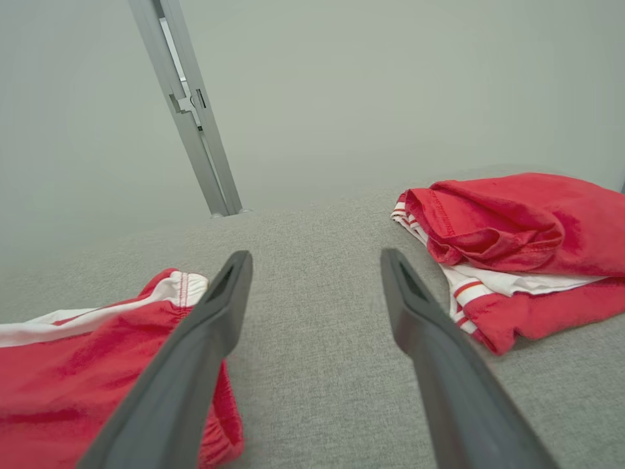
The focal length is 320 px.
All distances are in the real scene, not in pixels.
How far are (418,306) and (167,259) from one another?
0.322m

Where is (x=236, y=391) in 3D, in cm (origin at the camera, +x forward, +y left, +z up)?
(20.0, 4.8, -9.9)

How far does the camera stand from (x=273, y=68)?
59.6 centimetres

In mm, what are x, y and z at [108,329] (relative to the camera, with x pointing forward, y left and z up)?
(206, 134, -63)

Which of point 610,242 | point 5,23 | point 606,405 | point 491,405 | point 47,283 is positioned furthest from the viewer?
point 5,23

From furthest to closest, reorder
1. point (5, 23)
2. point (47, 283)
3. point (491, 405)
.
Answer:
1. point (5, 23)
2. point (47, 283)
3. point (491, 405)

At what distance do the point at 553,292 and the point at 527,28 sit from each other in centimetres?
61.9

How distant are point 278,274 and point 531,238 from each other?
0.647 ft

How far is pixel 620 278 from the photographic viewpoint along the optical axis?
0.727 ft

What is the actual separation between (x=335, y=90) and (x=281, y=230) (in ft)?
1.275

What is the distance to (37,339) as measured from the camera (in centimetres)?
24.0

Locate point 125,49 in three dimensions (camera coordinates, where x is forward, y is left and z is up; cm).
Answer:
(55.8, 33.8, 33.4)

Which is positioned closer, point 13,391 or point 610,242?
point 13,391

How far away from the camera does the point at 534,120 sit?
2.245 ft

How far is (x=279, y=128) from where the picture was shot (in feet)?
2.146

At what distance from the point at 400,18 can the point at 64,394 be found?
2.266ft

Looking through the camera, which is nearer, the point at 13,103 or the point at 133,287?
the point at 133,287

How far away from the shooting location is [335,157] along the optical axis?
2.276 ft

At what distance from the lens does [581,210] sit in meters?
0.233

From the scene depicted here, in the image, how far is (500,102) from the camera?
66.0 cm

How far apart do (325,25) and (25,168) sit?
681 mm

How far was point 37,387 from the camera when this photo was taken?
0.195 metres

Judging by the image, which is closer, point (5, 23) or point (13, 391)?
point (13, 391)
